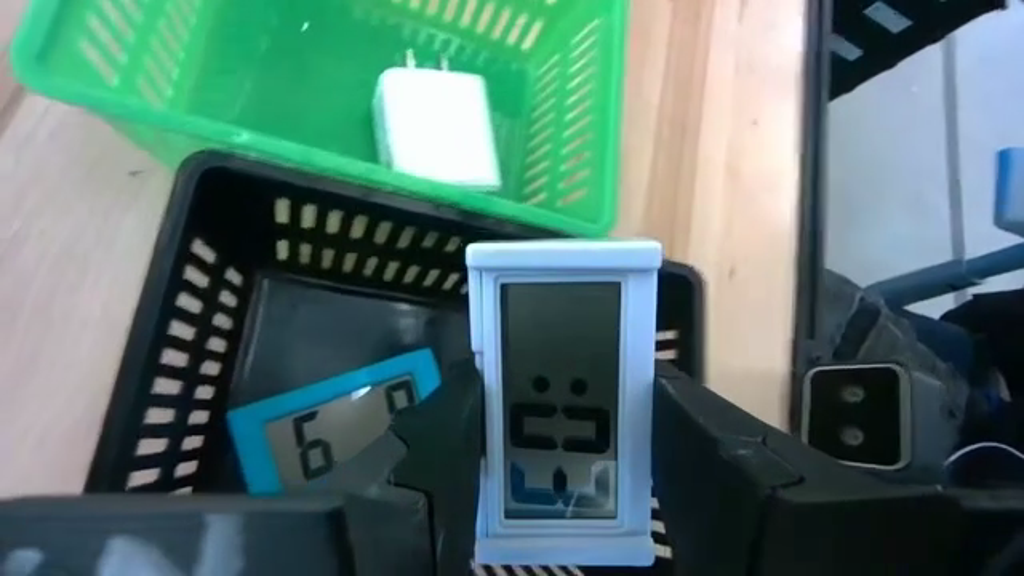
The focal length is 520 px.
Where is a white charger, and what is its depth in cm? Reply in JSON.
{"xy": [432, 111], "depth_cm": 17.5}
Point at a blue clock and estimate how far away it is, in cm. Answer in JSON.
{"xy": [304, 429], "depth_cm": 15.4}
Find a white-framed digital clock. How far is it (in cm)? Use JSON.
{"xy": [564, 293], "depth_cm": 9.6}
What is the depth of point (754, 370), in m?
0.24
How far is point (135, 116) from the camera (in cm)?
11.6
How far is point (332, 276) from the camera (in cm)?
17.5
